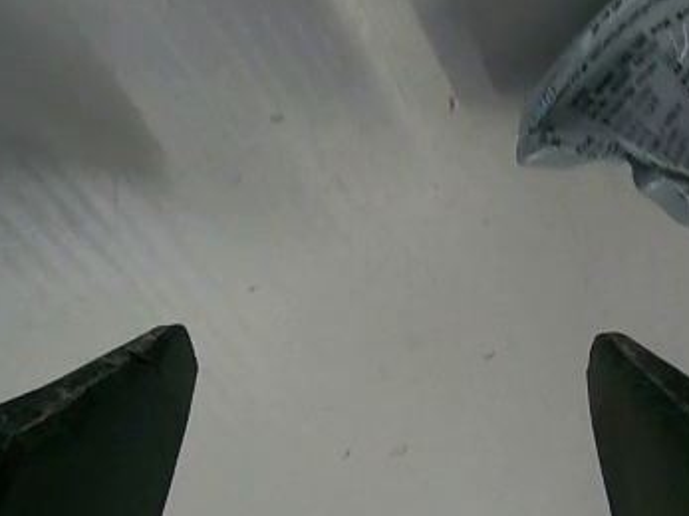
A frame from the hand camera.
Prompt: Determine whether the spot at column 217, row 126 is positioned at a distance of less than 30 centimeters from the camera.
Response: Yes

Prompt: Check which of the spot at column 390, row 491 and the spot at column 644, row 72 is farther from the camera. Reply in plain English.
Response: Looks like the spot at column 390, row 491.

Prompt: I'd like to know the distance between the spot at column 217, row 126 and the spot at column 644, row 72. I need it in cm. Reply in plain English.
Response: Roughly 10.2 centimeters.

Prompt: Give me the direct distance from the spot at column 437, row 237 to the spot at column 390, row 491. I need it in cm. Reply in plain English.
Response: Close to 10.8 centimeters.

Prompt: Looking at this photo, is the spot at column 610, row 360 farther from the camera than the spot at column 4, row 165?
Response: No

